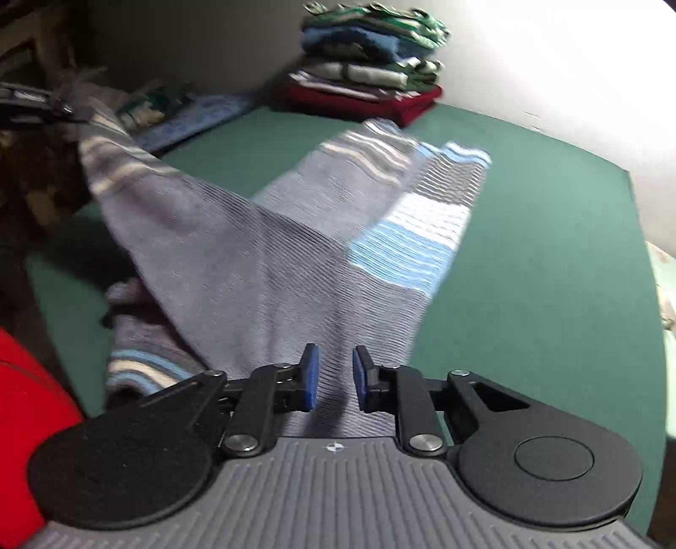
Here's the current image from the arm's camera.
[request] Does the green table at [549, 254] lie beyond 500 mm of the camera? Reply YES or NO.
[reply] NO
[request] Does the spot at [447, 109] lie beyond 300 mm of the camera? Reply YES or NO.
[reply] YES
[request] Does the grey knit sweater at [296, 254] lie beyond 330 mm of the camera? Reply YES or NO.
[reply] NO
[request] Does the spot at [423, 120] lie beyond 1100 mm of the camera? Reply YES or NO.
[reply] NO
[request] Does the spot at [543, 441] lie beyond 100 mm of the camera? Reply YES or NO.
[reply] NO
